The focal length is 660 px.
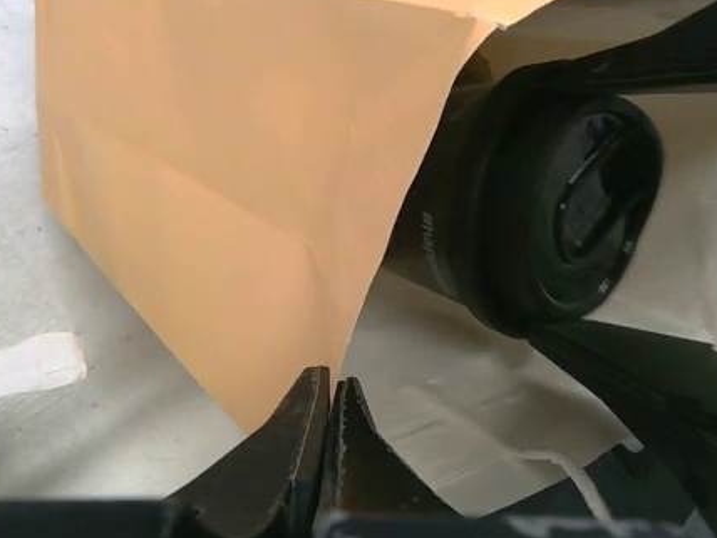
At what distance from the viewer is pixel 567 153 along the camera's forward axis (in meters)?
0.18

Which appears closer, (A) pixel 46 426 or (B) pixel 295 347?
(B) pixel 295 347

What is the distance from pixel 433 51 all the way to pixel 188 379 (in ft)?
0.96

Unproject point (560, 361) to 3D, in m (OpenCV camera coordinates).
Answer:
(0.059, 0.027, 0.192)

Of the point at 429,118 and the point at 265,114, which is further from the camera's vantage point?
the point at 265,114

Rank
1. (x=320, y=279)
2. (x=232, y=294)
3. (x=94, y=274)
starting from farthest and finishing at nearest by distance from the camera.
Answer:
(x=94, y=274) → (x=232, y=294) → (x=320, y=279)

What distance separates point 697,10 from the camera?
14.8 centimetres

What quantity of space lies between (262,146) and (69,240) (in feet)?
0.79

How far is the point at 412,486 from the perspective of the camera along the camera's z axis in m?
0.08

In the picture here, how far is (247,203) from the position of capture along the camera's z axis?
168 mm

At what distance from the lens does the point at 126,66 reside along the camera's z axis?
21.7 cm

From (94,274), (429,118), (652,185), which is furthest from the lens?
(94,274)

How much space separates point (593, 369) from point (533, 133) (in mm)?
66

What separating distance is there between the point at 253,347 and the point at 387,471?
92 mm

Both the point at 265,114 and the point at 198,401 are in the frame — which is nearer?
the point at 265,114

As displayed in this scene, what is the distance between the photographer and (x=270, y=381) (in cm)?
16.8

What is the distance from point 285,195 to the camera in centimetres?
15.3

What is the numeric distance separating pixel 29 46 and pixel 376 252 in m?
0.34

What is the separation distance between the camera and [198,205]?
7.48 inches

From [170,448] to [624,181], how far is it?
26.4 centimetres

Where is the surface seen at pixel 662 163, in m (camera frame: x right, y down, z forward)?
(0.097, -0.033, 0.211)

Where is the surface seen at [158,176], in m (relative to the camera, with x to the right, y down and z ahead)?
(-0.063, -0.029, 0.210)

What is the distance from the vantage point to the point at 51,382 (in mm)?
149
